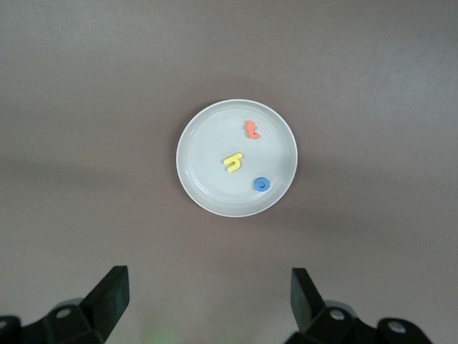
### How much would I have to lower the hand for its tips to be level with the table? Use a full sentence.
The fingertips are 32.2 cm off the table.

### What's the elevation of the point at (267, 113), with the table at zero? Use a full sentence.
Measured up from the table, the point at (267, 113) is at 1.8 cm.

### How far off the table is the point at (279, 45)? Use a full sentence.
Relative to the table, the height of the point at (279, 45) is 0.0 cm.

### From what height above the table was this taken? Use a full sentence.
The camera is 46.1 cm above the table.

